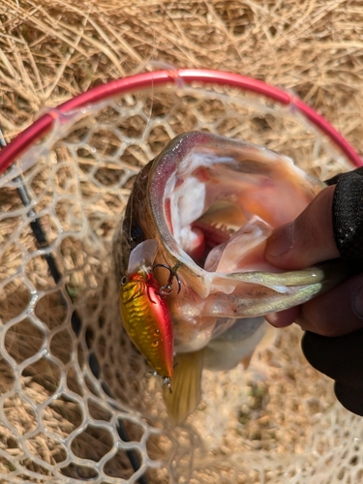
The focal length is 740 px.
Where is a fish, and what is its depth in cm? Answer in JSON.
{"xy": [211, 257], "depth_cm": 31.8}
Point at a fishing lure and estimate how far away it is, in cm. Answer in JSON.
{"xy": [149, 309], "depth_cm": 27.9}
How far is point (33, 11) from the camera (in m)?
0.38
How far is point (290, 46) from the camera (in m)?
0.43
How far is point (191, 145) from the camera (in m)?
0.28
